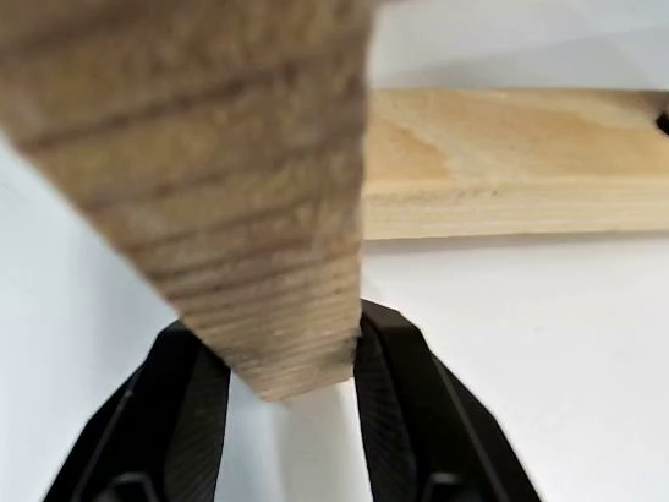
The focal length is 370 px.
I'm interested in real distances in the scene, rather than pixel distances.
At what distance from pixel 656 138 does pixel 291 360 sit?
124mm

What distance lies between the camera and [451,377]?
0.06 metres

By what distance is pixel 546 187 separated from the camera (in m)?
0.11

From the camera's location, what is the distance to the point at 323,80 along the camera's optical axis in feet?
0.13

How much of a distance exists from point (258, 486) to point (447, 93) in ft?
0.40

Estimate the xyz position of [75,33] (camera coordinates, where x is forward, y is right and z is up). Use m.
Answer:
(0.031, -0.022, 0.018)

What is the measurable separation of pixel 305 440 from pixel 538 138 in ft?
0.35

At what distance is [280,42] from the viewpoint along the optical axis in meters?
0.04

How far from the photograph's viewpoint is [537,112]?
12.0 centimetres

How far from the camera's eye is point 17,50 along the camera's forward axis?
3.1cm

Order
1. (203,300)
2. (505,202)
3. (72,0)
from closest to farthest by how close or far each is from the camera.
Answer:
(72,0) < (203,300) < (505,202)

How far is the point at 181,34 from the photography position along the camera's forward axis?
0.109 ft

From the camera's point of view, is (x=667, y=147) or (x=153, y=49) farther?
(x=667, y=147)

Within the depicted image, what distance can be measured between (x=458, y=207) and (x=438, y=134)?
0.02m

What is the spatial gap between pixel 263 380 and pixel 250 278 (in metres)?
0.04

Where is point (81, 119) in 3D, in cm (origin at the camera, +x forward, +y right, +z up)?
(3.5, -2.4, 1.3)

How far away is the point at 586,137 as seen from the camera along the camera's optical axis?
0.381ft

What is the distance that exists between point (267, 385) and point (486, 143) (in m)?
0.09

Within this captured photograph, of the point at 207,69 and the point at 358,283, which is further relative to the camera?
the point at 358,283

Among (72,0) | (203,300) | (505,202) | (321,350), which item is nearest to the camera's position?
(72,0)

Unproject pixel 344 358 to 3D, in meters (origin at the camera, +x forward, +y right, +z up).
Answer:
(0.088, 0.002, -0.026)

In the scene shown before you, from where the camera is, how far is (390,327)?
71 mm

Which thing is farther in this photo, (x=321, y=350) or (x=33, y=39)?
(x=321, y=350)
